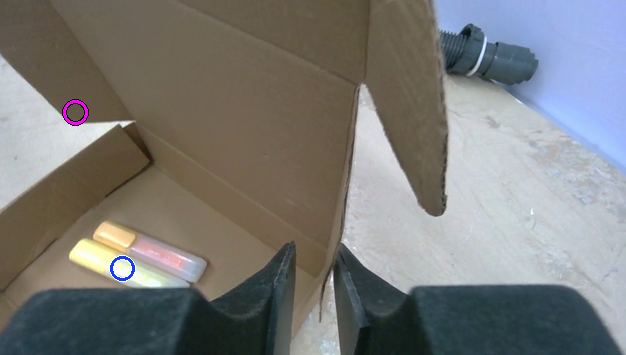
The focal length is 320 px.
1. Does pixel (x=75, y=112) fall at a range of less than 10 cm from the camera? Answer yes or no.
no
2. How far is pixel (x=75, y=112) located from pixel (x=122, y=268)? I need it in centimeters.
14.4 cm
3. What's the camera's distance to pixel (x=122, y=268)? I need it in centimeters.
29.2 cm
